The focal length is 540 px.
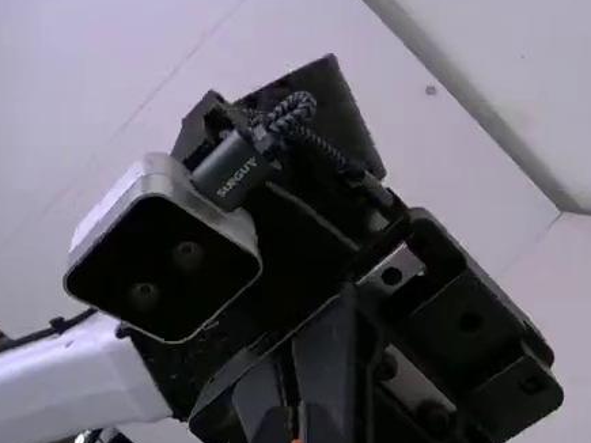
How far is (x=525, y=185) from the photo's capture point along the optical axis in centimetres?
88.5

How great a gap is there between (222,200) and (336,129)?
0.280ft

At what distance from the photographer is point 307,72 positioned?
215mm

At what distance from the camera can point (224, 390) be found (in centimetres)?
16.3

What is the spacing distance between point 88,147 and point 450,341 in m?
0.778

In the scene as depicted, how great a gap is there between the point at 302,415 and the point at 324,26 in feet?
2.697

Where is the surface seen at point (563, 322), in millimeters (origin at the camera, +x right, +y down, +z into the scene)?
(345, 131, 678)

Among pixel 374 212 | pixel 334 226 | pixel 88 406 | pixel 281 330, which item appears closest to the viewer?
pixel 281 330

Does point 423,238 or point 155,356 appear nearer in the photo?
point 423,238

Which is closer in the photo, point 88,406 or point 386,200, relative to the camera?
point 386,200

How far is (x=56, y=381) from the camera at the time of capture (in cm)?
27.4

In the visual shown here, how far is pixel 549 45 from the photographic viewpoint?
613 millimetres

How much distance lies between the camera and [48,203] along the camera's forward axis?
831 mm

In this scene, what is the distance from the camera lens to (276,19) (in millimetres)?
828

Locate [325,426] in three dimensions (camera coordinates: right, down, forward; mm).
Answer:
(5, 31, 81)

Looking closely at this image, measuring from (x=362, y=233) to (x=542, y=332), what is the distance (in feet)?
1.982

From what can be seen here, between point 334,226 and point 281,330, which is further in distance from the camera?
point 334,226

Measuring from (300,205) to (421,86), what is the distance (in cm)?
75.1

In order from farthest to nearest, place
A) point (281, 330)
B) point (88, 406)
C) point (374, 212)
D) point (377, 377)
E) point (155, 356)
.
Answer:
point (88, 406), point (155, 356), point (374, 212), point (281, 330), point (377, 377)

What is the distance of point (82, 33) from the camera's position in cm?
80.9

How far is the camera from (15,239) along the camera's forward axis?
0.833 metres

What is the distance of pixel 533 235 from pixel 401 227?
81.9cm

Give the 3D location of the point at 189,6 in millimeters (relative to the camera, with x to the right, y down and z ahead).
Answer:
(-161, -326, 816)
